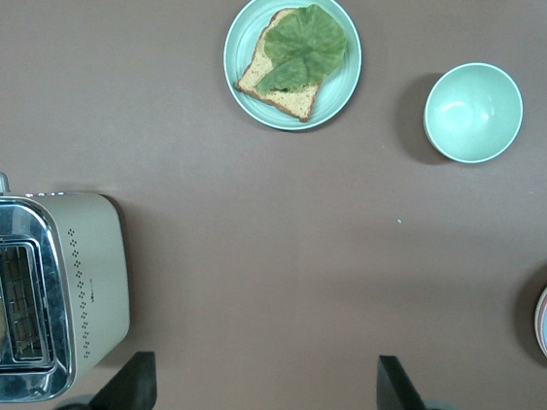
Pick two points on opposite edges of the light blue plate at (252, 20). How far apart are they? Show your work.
Physical span ≈ 20.0 cm
Edges: (223, 63), (360, 63)
Apparent span = 360 - 223 = 137 px
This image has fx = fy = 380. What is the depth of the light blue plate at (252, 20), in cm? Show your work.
Distance = focal length · physical span / apparent span = 380 · 20.0 / 137 = 55.5 cm
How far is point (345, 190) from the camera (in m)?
0.588
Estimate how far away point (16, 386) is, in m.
0.464
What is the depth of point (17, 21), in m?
0.561
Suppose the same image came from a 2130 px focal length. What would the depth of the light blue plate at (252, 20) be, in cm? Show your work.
Distance = focal length · physical span / apparent span = 2130 · 20.0 / 137 = 310.9 cm
